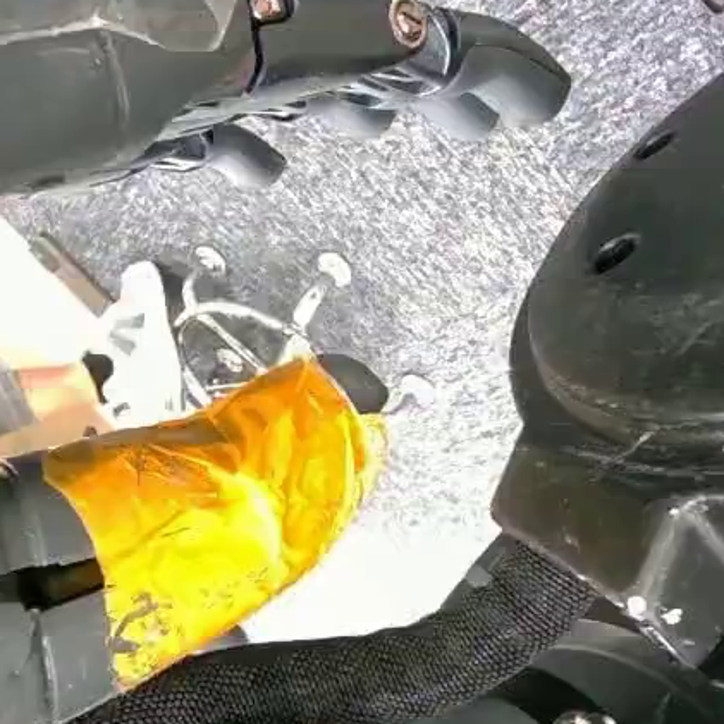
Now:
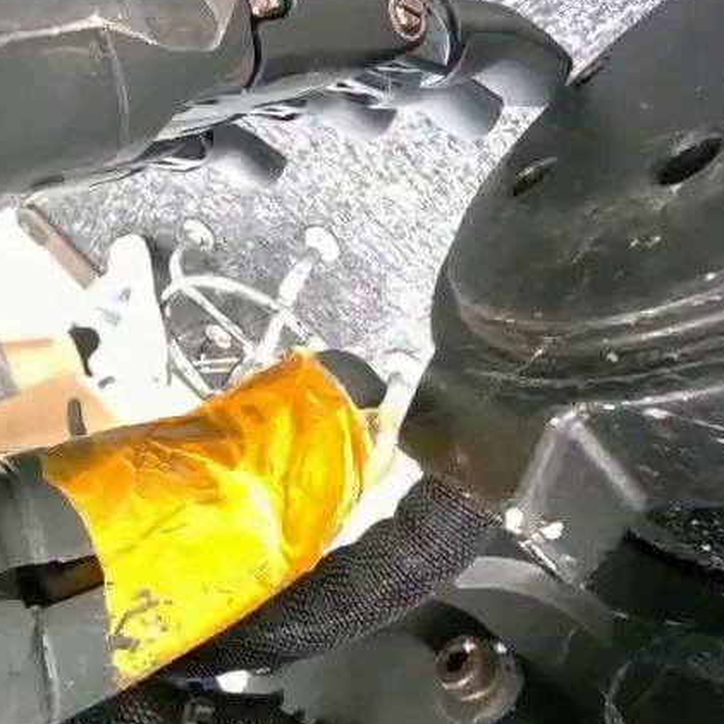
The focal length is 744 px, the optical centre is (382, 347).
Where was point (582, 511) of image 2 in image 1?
[700, 597]
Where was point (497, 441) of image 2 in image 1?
[610, 525]
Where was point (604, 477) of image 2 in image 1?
[720, 564]
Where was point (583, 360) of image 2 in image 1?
[696, 450]
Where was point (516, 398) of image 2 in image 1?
[626, 483]
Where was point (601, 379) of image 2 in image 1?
[719, 472]
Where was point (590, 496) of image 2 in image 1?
[708, 582]
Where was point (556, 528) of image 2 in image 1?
[676, 614]
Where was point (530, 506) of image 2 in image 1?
[650, 593]
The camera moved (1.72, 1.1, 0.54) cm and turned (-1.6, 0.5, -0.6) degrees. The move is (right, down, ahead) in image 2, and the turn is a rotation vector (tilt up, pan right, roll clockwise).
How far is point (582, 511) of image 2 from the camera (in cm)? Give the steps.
In image 1: (700, 597)
Lens distortion: small
With the camera's turn undone = (700, 597) rotated by (1.6, -0.5, 0.6) degrees = (687, 576)
Parallax in x = 687 - 582 = 105 px
Pixels from centre = 687 - 382 = 305 px
Depth = (focal length · move right - pixels from centre · move ahead) / parallax = (744 · 1.72 - 305 · 0.54) / 105 = (1279.68 - 164.7) / 105 = 1114.98 / 105 = 10.6 cm
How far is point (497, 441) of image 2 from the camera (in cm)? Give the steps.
In image 1: (610, 525)
Lens distortion: small
With the camera's turn undone = (610, 525) rotated by (1.6, -0.5, 0.6) degrees = (600, 505)
Parallax in x = 600 - 497 = 103 px
Pixels from centre = 600 - 382 = 218 px
Depth = (focal length · move right - pixels from centre · move ahead) / parallax = (744 · 1.72 - 218 · 0.54) / 103 = (1279.68 - 117.72) / 103 = 1161.96 / 103 = 11.3 cm
